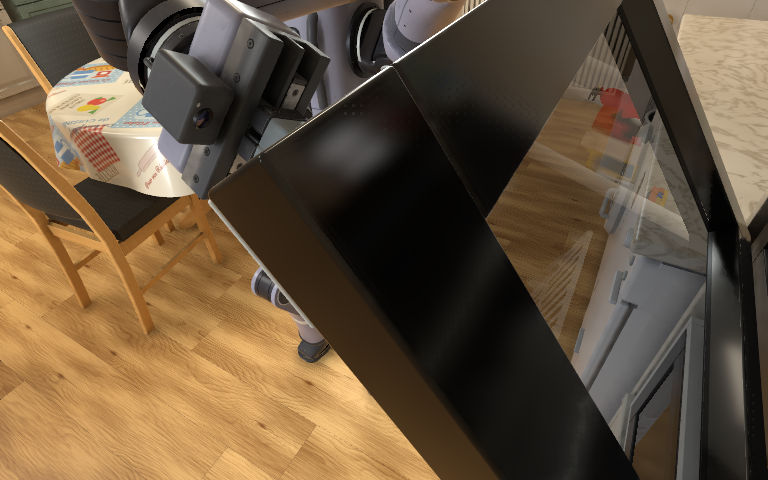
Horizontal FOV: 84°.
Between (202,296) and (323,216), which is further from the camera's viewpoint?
(202,296)

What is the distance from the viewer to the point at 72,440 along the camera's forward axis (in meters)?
1.386

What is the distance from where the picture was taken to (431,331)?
0.117 m

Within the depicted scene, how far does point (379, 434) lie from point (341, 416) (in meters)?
0.140

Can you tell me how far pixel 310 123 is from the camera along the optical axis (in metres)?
0.103

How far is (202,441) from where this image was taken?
136.7 cm

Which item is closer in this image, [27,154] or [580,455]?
[580,455]

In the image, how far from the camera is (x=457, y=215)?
0.136 m

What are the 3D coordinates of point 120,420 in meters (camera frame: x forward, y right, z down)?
(1.430, -0.878, 0.601)

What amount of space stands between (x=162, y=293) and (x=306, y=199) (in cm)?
200.4

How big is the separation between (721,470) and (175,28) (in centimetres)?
48.2

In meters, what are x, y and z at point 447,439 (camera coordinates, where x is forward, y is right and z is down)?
(0.128, 0.019, 0.059)

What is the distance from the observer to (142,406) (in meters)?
1.464

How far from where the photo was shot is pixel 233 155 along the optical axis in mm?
231

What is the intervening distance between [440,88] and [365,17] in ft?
2.006

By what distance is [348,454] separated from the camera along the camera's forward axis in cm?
131.9

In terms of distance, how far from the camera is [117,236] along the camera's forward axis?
1469 millimetres

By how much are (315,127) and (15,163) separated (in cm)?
148.9

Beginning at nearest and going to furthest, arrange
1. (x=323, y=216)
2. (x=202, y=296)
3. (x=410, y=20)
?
(x=323, y=216) < (x=410, y=20) < (x=202, y=296)

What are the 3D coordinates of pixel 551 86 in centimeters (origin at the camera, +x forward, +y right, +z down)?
(21.0, 8.2, -7.5)

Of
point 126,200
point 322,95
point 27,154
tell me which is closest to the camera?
point 322,95

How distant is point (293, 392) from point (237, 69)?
4.695ft

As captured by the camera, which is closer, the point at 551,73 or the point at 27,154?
the point at 551,73
